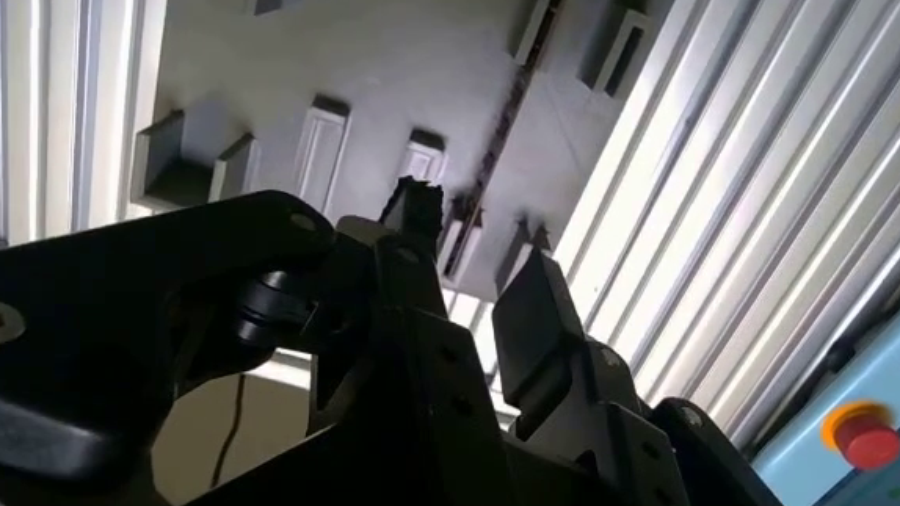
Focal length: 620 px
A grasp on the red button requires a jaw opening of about 3 cm.
